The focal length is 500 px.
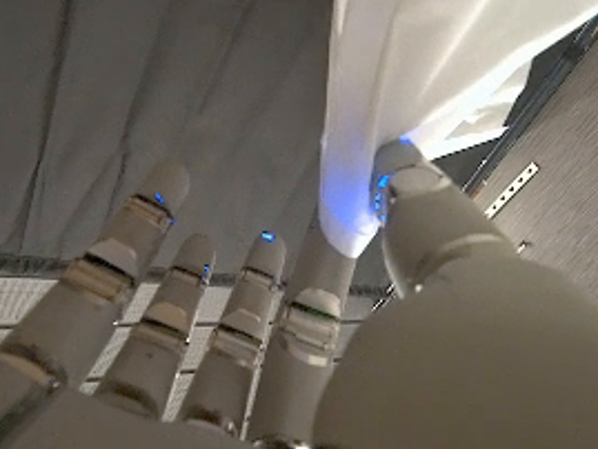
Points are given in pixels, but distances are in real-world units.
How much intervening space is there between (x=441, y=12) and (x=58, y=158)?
58.4 centimetres

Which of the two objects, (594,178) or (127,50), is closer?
(127,50)

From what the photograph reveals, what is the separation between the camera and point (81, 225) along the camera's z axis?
0.671 metres

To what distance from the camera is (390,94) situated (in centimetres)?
12.3

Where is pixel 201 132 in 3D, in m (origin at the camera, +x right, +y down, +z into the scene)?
(-0.130, -0.108, 0.675)

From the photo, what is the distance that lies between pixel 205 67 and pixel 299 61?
0.126 metres

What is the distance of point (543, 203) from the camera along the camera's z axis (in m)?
1.932

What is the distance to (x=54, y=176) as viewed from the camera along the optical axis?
2.017ft

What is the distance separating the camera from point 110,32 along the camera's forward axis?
0.554 meters

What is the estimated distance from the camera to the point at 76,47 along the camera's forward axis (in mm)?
547

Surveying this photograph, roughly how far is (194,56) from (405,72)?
1.747 feet

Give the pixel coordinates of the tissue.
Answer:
(494, 21)

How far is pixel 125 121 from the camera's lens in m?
0.617

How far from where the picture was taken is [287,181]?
0.798 meters

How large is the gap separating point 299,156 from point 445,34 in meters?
0.662

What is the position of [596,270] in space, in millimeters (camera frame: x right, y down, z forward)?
(1039, 159, 1784)
